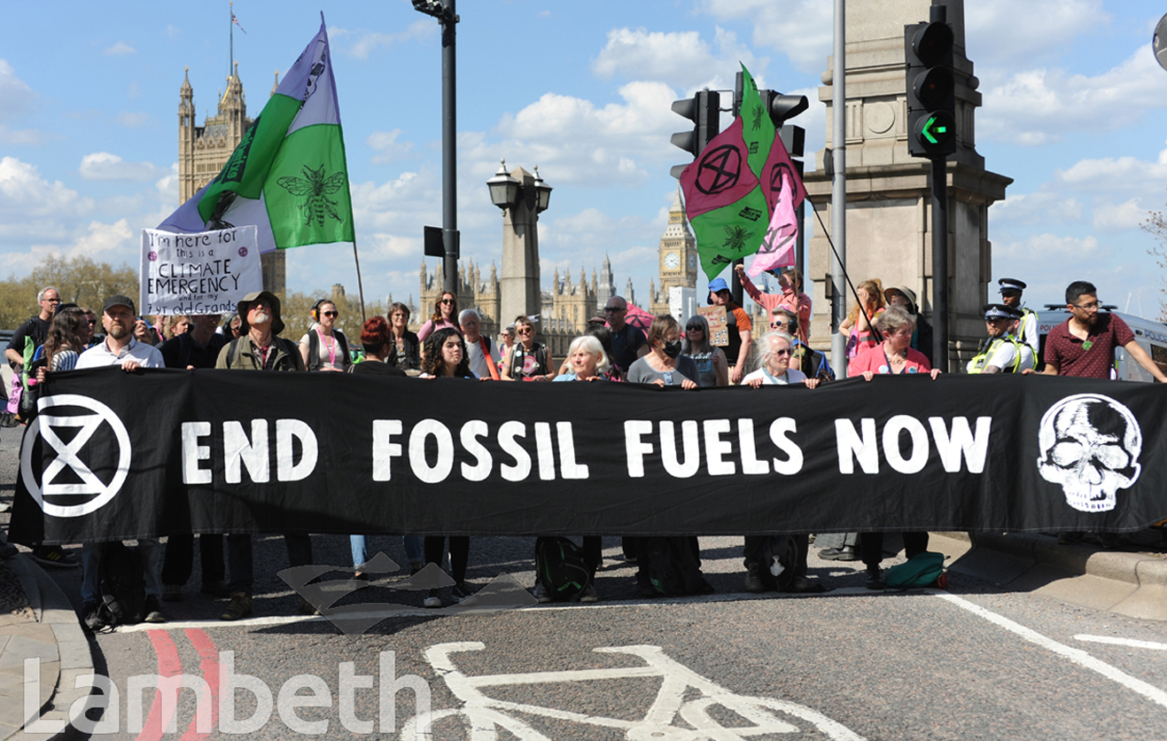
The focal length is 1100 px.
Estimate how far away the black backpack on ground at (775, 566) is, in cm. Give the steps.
Edge pixels: (777, 535), (777, 590)
Real size ≈ 35.8 cm
Apparent size = 590 - 535 = 55 px
Distance = focal length · real size / apparent size = 1100 · 35.8 / 55 = 716.0 cm
